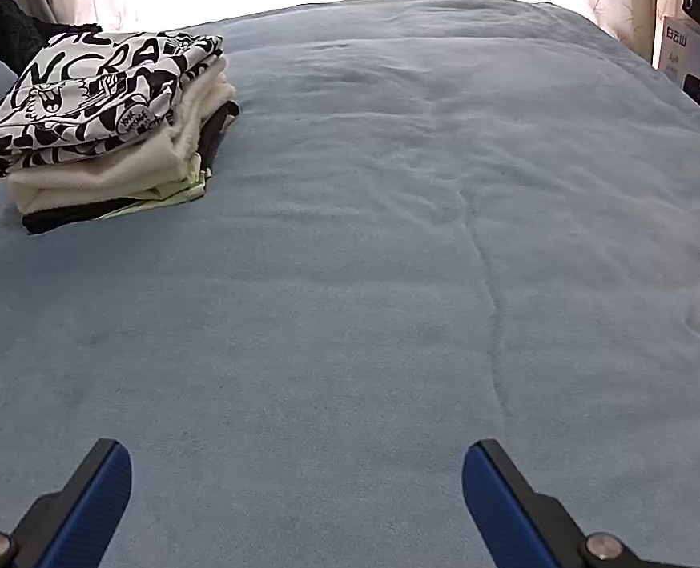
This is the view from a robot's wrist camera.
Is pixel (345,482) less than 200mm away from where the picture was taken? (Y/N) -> N
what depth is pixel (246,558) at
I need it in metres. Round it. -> about 0.25m
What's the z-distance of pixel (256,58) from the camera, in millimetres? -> about 892mm
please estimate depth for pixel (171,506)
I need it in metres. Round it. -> about 0.28m
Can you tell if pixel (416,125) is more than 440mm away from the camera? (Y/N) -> Y
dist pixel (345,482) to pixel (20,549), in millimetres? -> about 246mm
